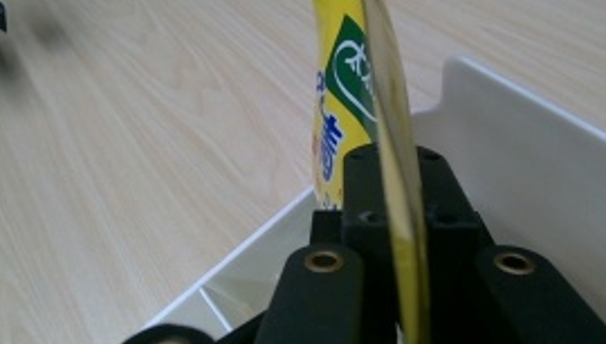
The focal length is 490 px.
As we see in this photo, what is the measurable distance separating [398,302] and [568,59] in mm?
282

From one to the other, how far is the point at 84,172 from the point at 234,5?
0.609 ft

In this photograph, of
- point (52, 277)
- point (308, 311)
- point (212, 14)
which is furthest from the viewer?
point (212, 14)

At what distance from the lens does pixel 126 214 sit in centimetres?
33.0

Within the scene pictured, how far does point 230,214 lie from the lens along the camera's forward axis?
305 millimetres

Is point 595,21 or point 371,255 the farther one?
point 595,21

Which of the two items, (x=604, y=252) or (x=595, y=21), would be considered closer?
(x=604, y=252)

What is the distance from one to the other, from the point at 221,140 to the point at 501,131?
0.20m

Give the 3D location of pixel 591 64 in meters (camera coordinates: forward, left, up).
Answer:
(0.287, -0.180, 0.067)

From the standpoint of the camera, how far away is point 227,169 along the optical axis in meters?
0.33

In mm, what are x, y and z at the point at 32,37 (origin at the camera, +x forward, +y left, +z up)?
(492, 265, 133)

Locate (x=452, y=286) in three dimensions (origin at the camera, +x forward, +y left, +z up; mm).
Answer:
(76, -24, -18)

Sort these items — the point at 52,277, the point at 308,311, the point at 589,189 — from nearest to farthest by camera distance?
the point at 308,311 < the point at 589,189 < the point at 52,277

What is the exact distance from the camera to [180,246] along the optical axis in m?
0.30

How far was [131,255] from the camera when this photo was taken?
31.1 cm

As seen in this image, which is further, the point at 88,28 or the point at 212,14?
the point at 88,28

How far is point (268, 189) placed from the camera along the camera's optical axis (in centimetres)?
30.7

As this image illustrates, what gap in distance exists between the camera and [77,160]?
0.37 meters

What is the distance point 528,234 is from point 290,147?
15.4cm

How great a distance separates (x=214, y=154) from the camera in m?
0.34

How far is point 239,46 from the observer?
39.3 centimetres

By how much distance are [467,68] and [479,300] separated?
0.15m
